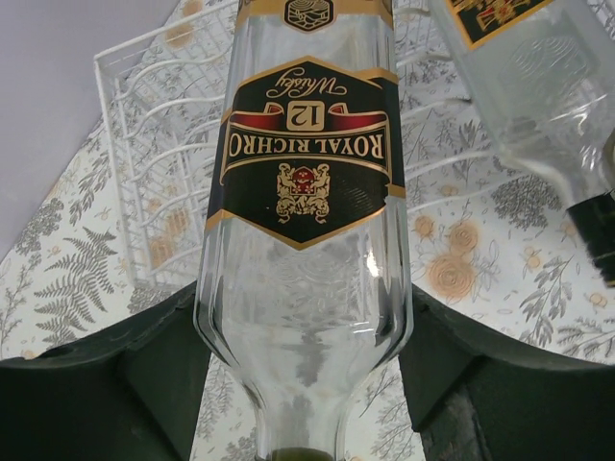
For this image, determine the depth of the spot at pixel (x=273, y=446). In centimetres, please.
10.7 cm
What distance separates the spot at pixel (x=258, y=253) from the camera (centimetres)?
11.0 cm
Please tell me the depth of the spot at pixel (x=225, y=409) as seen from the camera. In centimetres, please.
37.5 cm
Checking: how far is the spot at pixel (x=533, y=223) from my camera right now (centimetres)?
36.3 cm
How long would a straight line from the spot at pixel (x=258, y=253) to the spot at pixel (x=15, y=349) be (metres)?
0.474 m
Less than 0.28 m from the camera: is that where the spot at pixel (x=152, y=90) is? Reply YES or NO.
NO
